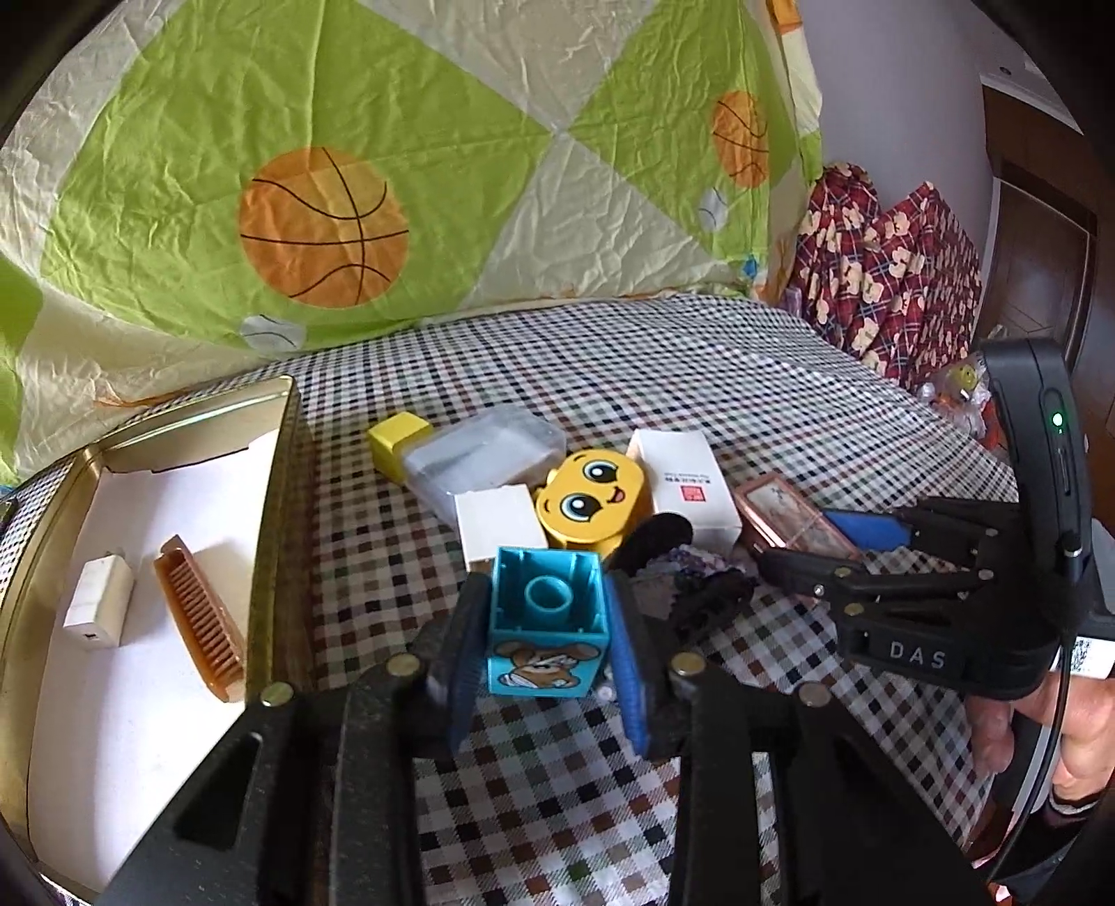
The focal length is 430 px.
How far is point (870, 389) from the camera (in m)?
0.369
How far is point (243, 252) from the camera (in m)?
0.259
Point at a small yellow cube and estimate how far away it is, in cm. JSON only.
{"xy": [396, 432], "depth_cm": 22.0}
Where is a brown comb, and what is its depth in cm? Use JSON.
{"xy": [214, 643], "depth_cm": 12.1}
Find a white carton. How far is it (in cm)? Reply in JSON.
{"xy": [687, 482], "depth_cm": 19.6}
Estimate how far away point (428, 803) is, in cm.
10.3
